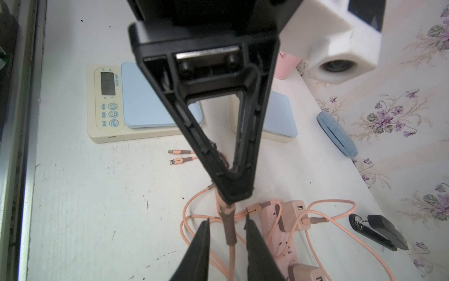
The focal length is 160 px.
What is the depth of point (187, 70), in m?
0.067
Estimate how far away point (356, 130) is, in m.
0.514
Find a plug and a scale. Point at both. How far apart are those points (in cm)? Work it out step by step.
Plug: at (306, 270), depth ≈ 21.9 cm
Scale: at (127, 111), depth ≈ 24.0 cm
Offset across the image ≈ 33.7 cm
Depth offset = 24.0 - 21.9 = 2.1 cm
Distance = √(offset across the image² + depth offset²) = √(33.7² + 2.1²) = 33.8 cm
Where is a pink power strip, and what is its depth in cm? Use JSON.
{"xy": [276, 243], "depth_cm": 25.6}
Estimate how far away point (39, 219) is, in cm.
18.1
